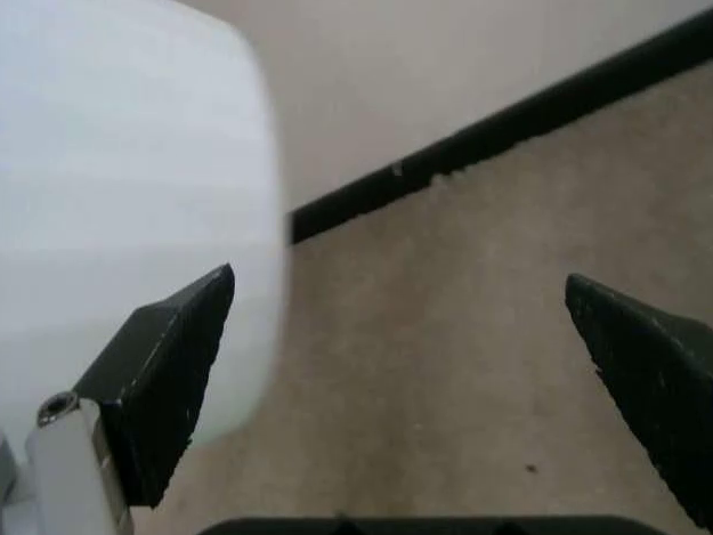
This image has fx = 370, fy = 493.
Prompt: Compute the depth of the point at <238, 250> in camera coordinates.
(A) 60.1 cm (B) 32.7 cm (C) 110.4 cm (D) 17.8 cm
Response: (D)

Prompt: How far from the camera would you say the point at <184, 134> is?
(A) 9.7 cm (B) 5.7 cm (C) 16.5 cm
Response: (C)

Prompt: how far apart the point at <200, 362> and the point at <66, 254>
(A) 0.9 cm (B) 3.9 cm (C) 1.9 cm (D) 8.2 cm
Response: (D)

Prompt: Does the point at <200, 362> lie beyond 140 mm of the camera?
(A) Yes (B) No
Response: (B)

